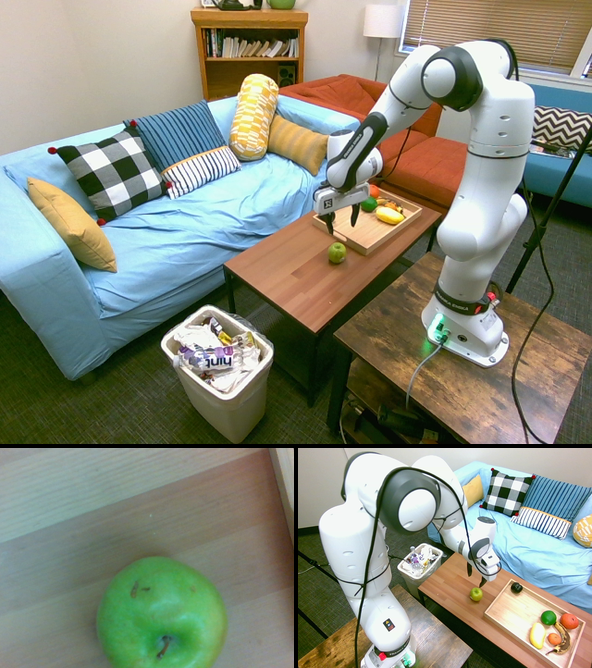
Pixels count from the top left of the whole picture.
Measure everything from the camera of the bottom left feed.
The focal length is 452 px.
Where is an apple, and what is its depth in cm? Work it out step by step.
Position in the image: (162, 622)
Endpoints: (103, 596), (218, 654)
Span in pixels = sqrt((218 - 103)^2 + (654 - 596)^2) = 129 px
Real span ≈ 6.4 cm
Distance from the camera = focal length * real span / span in pixels = 452 * 6.4 / 129 = 22.4 cm
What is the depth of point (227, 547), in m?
0.278
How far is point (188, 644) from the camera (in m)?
0.220
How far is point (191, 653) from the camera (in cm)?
22.0
